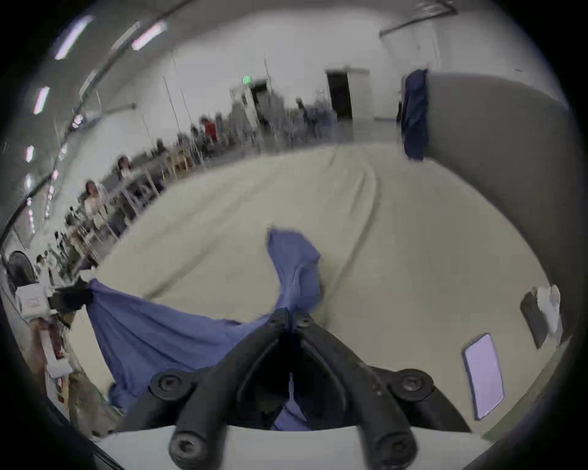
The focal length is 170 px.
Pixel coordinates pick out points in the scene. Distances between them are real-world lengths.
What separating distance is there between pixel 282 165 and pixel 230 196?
14.16 inches

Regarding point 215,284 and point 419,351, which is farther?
point 215,284

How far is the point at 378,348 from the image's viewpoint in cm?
22.4

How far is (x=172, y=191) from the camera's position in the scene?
117.3 centimetres

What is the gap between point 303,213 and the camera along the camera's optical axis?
529 millimetres

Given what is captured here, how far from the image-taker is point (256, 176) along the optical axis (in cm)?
85.7

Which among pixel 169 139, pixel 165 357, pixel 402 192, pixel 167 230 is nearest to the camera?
pixel 165 357

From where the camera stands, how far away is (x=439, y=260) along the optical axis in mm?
305

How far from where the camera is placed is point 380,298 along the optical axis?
0.288 meters

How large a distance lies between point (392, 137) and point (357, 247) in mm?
4193

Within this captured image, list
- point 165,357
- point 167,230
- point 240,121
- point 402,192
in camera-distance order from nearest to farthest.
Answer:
point 165,357, point 402,192, point 167,230, point 240,121

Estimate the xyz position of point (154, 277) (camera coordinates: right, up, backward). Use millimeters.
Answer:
(-457, -137, -439)

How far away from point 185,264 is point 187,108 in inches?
313.35

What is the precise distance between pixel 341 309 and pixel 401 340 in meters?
0.125

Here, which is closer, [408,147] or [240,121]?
[408,147]

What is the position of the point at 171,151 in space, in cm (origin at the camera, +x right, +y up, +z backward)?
(-372.8, 256.2, -400.1)

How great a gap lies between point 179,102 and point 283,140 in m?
6.208

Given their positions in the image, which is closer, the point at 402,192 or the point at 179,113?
the point at 402,192

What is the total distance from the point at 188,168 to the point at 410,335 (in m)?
5.581

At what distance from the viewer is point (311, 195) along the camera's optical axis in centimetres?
59.9

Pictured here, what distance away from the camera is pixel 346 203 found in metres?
0.525

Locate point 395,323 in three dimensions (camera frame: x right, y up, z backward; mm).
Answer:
(176, -154, -245)

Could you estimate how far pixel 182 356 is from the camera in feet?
0.636
